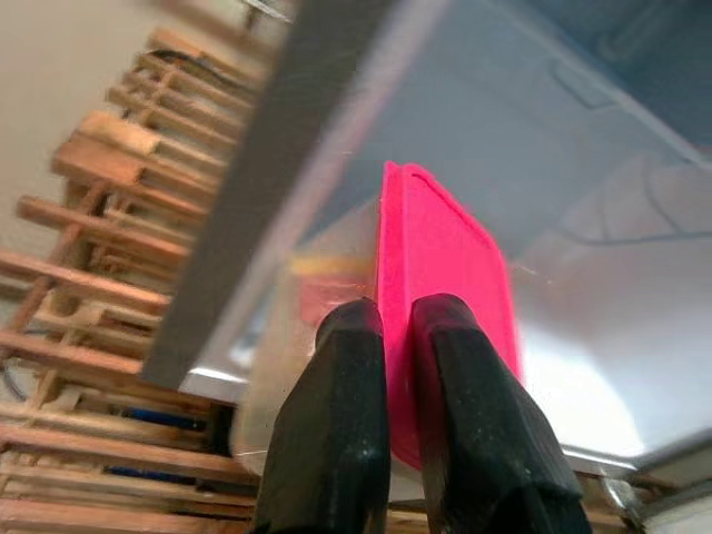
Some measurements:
Is the surface at 665,203 more remote from the camera than the surface at 414,265? Write 1 for yes and 0 for no.
Answer: 1
Find the real distance, not the image one, between the surface at 616,216 and the surface at 414,265. [inches] No need to be exact. Just the number.
Answer: 16
I need the actual distance from the surface at 413,332 to the surface at 453,366, not the on-screen one. [inches] No need to be exact. Just the number.
Answer: 1
Is the surface at 284,407 in front of the surface at 616,216, as seen from the camera? Write 1 for yes and 0 for no.
Answer: 1
The surface at 453,366 — depth in inches? No need to be exact. Just the number.
Answer: 3
How distant is the surface at 397,46 from the surface at 665,203 in inches? No need to be exact. Just the number.
Answer: 15
Which is nearer in depth, the surface at 413,332 or the surface at 397,46?
Answer: surface at 413,332
